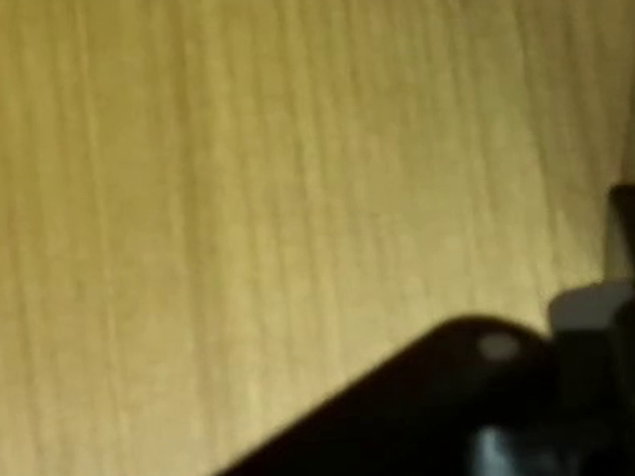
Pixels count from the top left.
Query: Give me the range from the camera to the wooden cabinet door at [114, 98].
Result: 209mm.
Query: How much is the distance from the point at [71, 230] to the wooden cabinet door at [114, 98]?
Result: 26mm.
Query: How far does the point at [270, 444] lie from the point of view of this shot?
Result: 108mm.
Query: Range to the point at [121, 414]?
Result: 222mm.
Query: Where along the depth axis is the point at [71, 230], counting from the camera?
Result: 219mm.
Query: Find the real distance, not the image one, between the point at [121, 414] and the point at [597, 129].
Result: 101mm.
